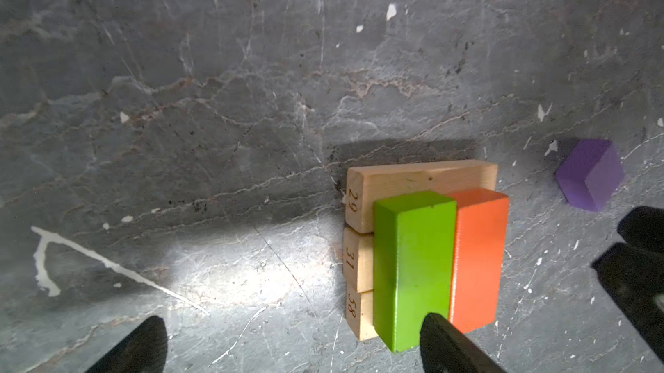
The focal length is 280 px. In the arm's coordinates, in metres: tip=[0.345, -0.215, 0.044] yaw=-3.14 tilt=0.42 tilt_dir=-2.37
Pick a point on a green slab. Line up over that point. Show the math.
Green slab: at (416, 218)
Going straight down, the gripper lands at: (270, 283)
Gap right in the picture ≈ 0.051 m
Gap up in the picture ≈ 0.033 m
Picture right, in the arm's axes = (cos(yaw), sin(yaw)) = (cos(-3.14), sin(-3.14)) = (-1.000, -0.002)
Picture up, in the arm's axes = (-sin(yaw), cos(yaw)) = (0.002, -1.000)
Move = gap right * picture right + gap up * picture up = 0.051 * (-1.000, -0.002) + 0.033 * (0.002, -1.000) = (-0.051, -0.033) m
Target = tip + move = (0.345, -0.215) + (-0.051, -0.033) = (0.294, -0.248) m
Length of the move = sqrt((-0.051)^2 + (-0.033)^2) = 0.061 m
Already lined up (within 0.02 m)? 0.061 >= 0.02, so no
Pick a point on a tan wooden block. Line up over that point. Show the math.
Tan wooden block: at (359, 243)
Going straight down, the gripper lands at: (270, 283)
Gap right in the picture ≈ 0.036 m
Gap up in the picture ≈ 0.019 m
Picture right, in the arm's axes = (cos(yaw), sin(yaw)) = (cos(-3.14), sin(-3.14)) = (-1.000, -0.002)
Picture up, in the arm's axes = (-sin(yaw), cos(yaw)) = (0.002, -1.000)
Move = gap right * picture right + gap up * picture up = 0.036 * (-1.000, -0.002) + 0.019 * (0.002, -1.000) = (-0.036, -0.019) m
Target = tip + move = (0.345, -0.215) + (-0.036, -0.019) = (0.309, -0.234) m
Length of the move = sqrt((-0.036)^2 + (-0.019)^2) = 0.041 m
Already lined up (within 0.02 m)? 0.041 >= 0.02, so no
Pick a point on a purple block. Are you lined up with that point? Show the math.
Purple block: at (589, 175)
Going straight down, the gripper lands at: (270, 283)
Gap right in the picture ≈ 0.183 m
Gap up in the picture ≈ 0.039 m
Picture right, in the arm's axes = (cos(yaw), sin(yaw)) = (cos(-3.14), sin(-3.14)) = (-1.000, -0.002)
Picture up, in the arm's axes = (-sin(yaw), cos(yaw)) = (0.002, -1.000)
Move = gap right * picture right + gap up * picture up = 0.183 * (-1.000, -0.002) + 0.039 * (0.002, -1.000) = (-0.183, -0.039) m
Target = tip + move = (0.345, -0.215) + (-0.183, -0.039) = (0.162, -0.254) m
Length of the move = sqrt((-0.183)^2 + (-0.039)^2) = 0.187 m
Lined up (within 0.02 m)? 0.187 >= 0.02, so no
